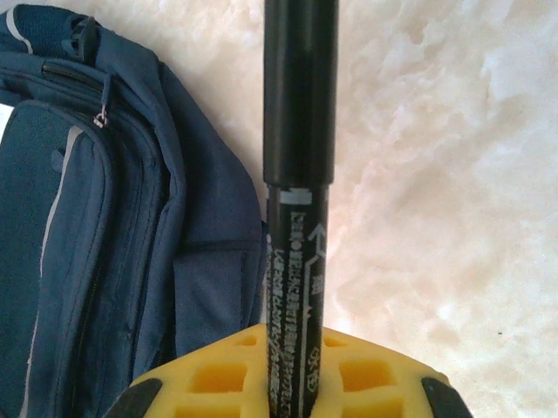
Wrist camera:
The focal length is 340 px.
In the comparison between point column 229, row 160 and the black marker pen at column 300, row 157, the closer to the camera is the black marker pen at column 300, row 157.
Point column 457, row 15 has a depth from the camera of 6.8 inches.
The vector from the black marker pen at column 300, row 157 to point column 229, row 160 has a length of 6.9 inches.
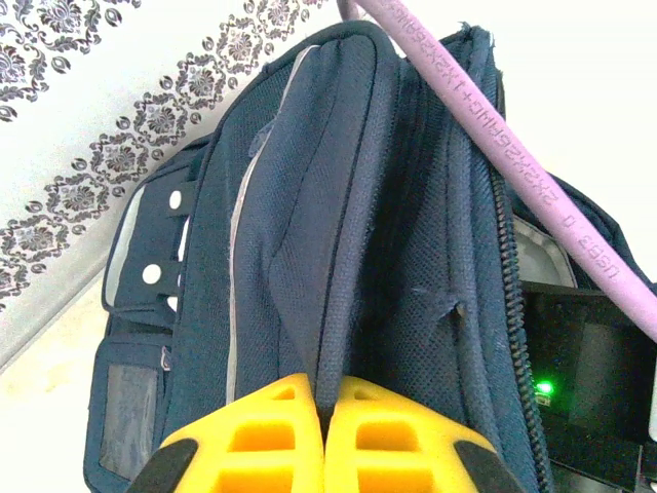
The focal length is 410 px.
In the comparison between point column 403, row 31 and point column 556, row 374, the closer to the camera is point column 403, row 31.
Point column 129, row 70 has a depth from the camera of 14.8 inches.
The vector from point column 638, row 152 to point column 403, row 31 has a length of 15.6 inches.
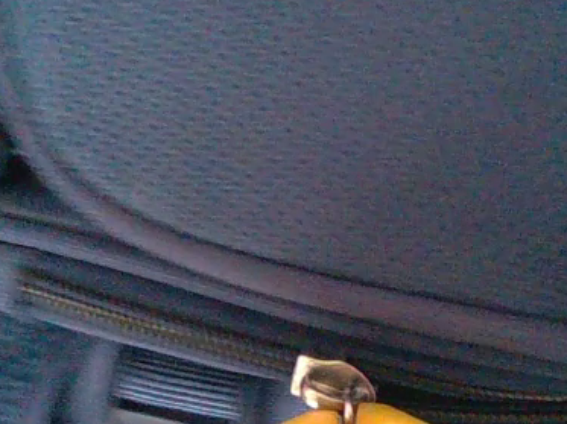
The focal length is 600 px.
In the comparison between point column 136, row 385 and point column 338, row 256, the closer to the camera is point column 338, row 256.
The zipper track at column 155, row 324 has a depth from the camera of 4.2 inches.
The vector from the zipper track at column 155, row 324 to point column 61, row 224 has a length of 1.0 inches.
